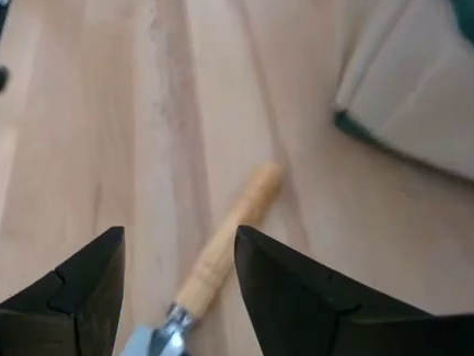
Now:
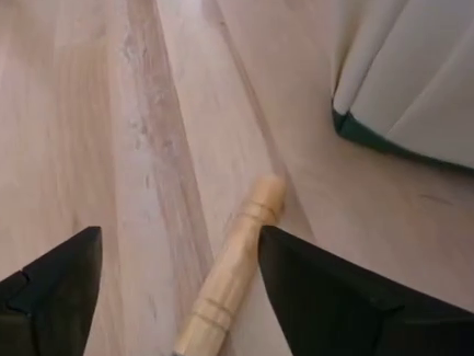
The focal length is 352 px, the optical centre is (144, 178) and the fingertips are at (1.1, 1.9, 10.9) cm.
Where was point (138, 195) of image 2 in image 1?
[154, 169]
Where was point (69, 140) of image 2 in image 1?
[95, 114]
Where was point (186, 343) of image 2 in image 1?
[183, 296]
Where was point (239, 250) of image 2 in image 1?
[234, 225]
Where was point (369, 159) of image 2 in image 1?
[360, 150]
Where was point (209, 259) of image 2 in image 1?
[209, 229]
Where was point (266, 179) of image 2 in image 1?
[265, 165]
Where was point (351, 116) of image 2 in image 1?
[348, 113]
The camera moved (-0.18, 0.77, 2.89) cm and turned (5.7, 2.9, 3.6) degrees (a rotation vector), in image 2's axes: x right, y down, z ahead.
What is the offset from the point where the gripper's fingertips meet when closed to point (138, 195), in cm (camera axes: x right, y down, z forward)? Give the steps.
Match in image 1: (154, 169)
Lens distortion: small
Without the rotation = (154, 169) rotated by (-5.7, -2.9, -3.6) degrees = (137, 204)
Shift in y = 204 − 195 = 9 px, too small to triangulate
Depth ≈ 20.3 cm
Right of the camera = (x − centre x) × depth ÷ focal length = (138 − 144) × 20.3 ÷ 352 = -0.3 cm
Down from the camera = (y − centre y) × depth ÷ focal length = (195 − 178) × 20.3 ÷ 352 = 1.0 cm
From the fingertips = (right, down, depth) − fingertips = (-0.3, 1.0, 20.3) − (1.1, 1.9, 10.9) = (-1.4, -0.9, 9.4) cm
Would closing now pinch that exact spot? no
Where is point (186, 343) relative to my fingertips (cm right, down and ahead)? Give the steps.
Match in image 1: (183, 296)
Lens distortion: small
Without the rotation = (183, 296) rotated by (-5.7, -2.9, -3.6) degrees = (175, 333)
Shift in x = 175 − 186 = -11 px
Pixels from centre = 175 − 144 = 31 px
Depth = (focal length × move right − pixels from centre × move ahead) ÷ shift = (352 × (-0.18) − 31 × 2.89) ÷ (-11) = (-63.36 − 89.59) ÷ (-11) = -152.95 ÷ (-11) = 13.9 cm
Right of the camera = (x − centre x) × depth ÷ focal length = (186 − 144) × 13.9 ÷ 352 = 1.7 cm
Down from the camera = (y − centre y) × depth ÷ focal length = (343 − 178) × 13.9 ÷ 352 = 6.5 cm
From the fingertips = (right, down, depth) − fingertips = (1.7, 6.5, 13.9) − (1.1, 1.9, 10.9) = (0.6, 4.6, 3.0) cm
Would closing now pinch that exact spot? no
